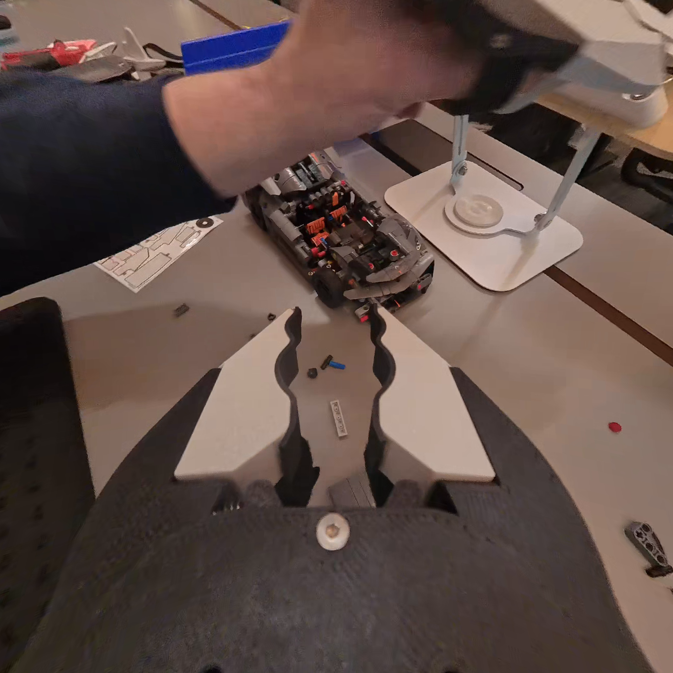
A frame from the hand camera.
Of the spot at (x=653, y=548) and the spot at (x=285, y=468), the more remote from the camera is the spot at (x=653, y=548).
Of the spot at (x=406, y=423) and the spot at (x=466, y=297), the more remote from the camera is the spot at (x=466, y=297).
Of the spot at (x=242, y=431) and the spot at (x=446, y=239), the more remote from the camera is the spot at (x=446, y=239).
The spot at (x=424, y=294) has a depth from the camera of 32 centimeters.
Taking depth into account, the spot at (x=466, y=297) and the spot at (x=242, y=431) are 31 centimeters apart.
